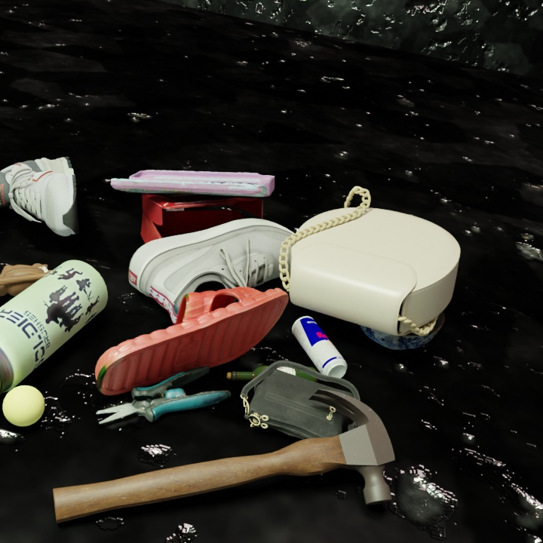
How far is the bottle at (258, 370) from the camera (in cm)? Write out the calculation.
Edge pixels: (226, 377), (312, 376)
Physical size parallel to the image plane ≈ 9.9 cm
Size in the image = √((312 − 226)² + (377 − 376)²) = 86 px
Focal length ≈ 690 px
Depth = focal length × physical size / size in the image = 690 × 9.9 / 86 = 79.4 cm
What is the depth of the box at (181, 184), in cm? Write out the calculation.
Edge pixels: (108, 180), (274, 186)
Physical size parallel to the image plane ≈ 23.6 cm
Size in the image = √((274 − 108)² + (186 − 180)²) = 166 px
Depth = focal length × physical size / size in the image = 690 × 23.6 / 166 = 98.1 cm
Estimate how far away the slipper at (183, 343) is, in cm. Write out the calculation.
Edge pixels: (97, 360), (286, 304)
Physical size parallel to the image plane ≈ 22.5 cm
Size in the image = √((286 − 97)² + (360 − 304)²) = 197 px
Depth = focal length × physical size / size in the image = 690 × 22.5 / 197 = 78.8 cm
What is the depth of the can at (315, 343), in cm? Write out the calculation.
Edge pixels: (297, 319), (341, 378)
Physical size parallel to the image plane ≈ 9.1 cm
Size in the image = √((341 − 297)² + (378 − 319)²) = 74 px
Depth = focal length × physical size / size in the image = 690 × 9.1 / 74 = 84.9 cm
